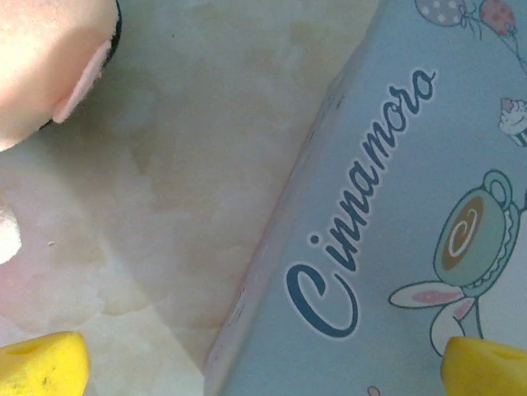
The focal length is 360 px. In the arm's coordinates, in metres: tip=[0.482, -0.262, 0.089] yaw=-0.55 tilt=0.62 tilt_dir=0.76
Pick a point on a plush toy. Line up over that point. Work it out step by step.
Plush toy: at (43, 50)
Going straight down, the gripper lands at: (264, 353)
Error right in the picture ≈ -0.064 m
Error up in the picture ≈ 0.084 m
Picture right, in the arm's axes = (cos(yaw), sin(yaw)) = (cos(-0.55), sin(-0.55)) = (0.853, -0.523)
Picture up, in the arm's axes = (-sin(yaw), cos(yaw)) = (0.523, 0.853)
Move = error right × picture right + error up × picture up = -0.064 × (0.853, -0.523) + 0.084 × (0.523, 0.853) = (-0.011, 0.105) m
Target = tip + move = (0.482, -0.262) + (-0.011, 0.105) = (0.471, -0.157) m
Length of the move = √((-0.011)² + 0.105²) = 0.106 m
Already lined up (within 0.02 m)? 0.106 ≥ 0.02, so no
